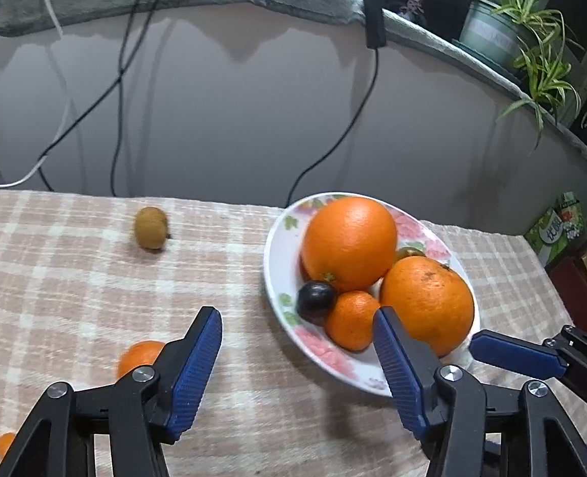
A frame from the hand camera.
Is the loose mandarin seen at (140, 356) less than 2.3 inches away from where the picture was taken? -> Nope.
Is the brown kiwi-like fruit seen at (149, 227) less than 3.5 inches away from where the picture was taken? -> Nope.
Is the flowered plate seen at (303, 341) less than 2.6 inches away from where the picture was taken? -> Nope.
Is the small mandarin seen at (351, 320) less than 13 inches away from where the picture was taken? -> Yep.
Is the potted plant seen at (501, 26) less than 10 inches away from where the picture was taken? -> Nope.
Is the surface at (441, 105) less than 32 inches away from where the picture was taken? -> Yep.
